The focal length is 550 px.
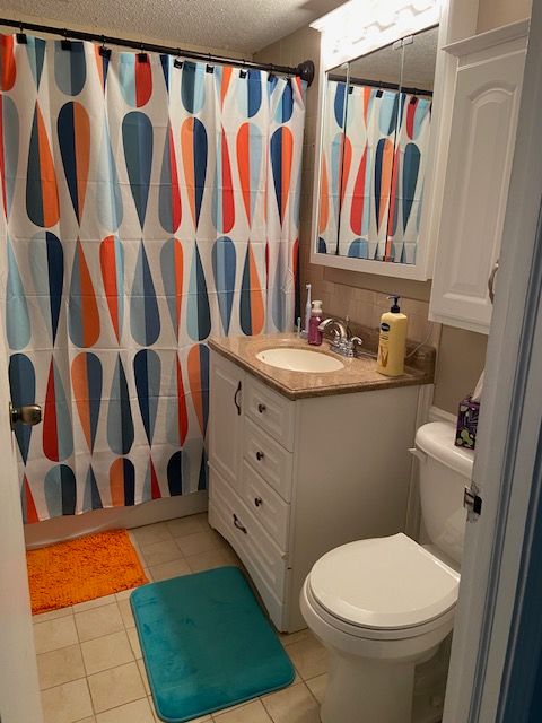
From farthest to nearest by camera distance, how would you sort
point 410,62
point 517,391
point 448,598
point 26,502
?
point 26,502 → point 410,62 → point 448,598 → point 517,391

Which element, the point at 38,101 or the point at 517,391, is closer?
the point at 517,391

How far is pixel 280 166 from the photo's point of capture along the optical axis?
2406mm

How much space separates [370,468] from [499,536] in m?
1.07

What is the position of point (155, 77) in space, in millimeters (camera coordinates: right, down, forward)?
(-451, -1106, 2135)

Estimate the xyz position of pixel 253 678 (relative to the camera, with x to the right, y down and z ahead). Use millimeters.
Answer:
(-56, 1008, 1745)

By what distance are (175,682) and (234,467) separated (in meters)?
0.77

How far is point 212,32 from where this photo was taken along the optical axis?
2420 millimetres

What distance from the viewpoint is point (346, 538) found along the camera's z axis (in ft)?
6.37

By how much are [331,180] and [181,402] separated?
46.0 inches

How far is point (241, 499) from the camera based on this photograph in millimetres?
2156

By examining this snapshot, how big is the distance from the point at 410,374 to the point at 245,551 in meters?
0.94

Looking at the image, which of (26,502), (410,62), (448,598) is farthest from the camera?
(26,502)

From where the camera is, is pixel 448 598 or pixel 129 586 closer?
pixel 448 598

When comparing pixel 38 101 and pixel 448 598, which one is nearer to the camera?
pixel 448 598

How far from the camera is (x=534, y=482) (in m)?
0.77

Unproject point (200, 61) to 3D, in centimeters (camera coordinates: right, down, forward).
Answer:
(-29, -122, 223)

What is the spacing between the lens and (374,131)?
2.05 meters

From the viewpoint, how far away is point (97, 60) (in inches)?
80.0

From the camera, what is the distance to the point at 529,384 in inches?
30.2

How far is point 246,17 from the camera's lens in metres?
2.25

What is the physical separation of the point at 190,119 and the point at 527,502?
199 cm

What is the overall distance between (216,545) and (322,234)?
4.74 feet
